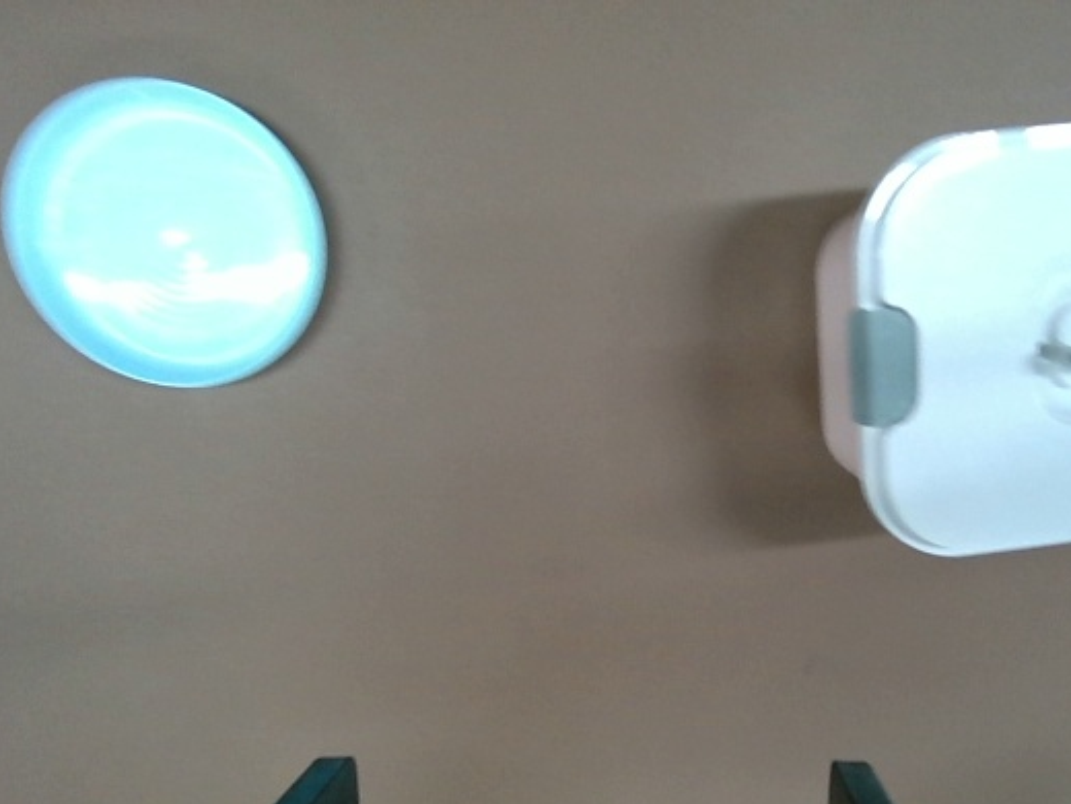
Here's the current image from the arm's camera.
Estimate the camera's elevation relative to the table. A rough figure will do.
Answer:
58 centimetres
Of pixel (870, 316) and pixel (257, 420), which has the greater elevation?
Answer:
pixel (870, 316)
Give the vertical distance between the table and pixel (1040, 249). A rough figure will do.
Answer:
15 centimetres
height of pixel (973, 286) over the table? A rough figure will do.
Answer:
15 centimetres
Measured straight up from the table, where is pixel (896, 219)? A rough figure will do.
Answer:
15 centimetres
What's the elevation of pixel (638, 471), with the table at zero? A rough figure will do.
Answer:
0 centimetres
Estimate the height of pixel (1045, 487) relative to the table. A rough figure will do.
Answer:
15 centimetres
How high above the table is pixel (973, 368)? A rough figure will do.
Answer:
15 centimetres
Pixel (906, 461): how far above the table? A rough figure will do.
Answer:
15 centimetres
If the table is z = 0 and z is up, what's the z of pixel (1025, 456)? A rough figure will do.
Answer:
15 centimetres
